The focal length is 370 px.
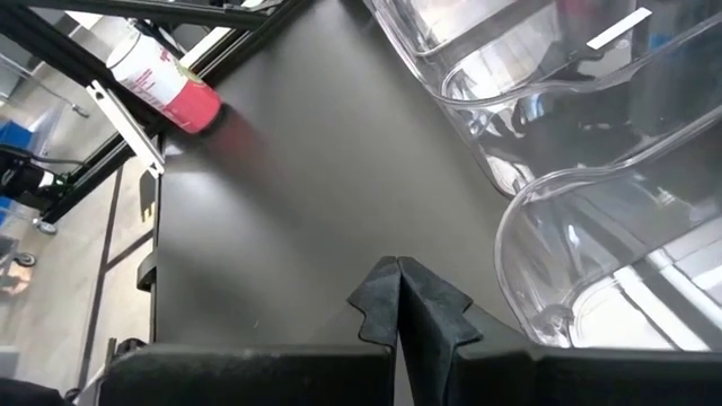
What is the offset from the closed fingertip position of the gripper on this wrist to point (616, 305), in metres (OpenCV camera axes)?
(0.113, 0.030, 0.067)

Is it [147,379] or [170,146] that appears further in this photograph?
[170,146]

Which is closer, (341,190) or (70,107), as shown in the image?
(341,190)

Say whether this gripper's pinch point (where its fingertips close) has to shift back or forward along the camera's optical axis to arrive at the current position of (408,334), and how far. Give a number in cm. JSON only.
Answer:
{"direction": "back", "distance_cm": 2.1}

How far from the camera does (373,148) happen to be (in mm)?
312

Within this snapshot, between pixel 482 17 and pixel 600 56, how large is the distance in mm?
114

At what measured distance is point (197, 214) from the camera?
398 mm

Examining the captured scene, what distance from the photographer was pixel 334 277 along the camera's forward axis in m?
0.27

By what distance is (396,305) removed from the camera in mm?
74

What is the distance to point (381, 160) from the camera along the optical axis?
301mm

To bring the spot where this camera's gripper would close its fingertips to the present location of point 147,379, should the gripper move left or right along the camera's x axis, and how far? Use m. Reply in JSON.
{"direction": "left", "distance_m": 0.031}

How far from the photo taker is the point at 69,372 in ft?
5.89

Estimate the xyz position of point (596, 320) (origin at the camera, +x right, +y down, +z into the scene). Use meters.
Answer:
(0.114, 0.056, 0.177)

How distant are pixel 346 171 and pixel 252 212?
107mm

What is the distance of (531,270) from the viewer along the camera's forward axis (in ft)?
0.67

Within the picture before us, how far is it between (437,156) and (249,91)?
11.98 inches

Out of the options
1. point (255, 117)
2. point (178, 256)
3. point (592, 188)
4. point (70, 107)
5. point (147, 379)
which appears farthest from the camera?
point (70, 107)

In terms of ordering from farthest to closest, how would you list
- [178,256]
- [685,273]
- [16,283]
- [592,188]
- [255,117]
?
[16,283]
[255,117]
[178,256]
[592,188]
[685,273]

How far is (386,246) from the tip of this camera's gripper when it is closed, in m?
0.15

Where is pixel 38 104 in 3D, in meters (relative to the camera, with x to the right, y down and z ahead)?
(-3.233, -1.011, 3.620)

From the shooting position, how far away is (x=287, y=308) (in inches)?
10.92

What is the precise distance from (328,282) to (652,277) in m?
0.19

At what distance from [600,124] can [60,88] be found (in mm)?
4984

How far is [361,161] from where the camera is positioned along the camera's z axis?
311 millimetres

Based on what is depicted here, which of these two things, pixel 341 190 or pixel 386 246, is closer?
pixel 386 246

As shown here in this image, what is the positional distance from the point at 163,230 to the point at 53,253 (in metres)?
3.02

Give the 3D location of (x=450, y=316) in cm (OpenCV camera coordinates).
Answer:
(1.6, 2.1, 6.8)
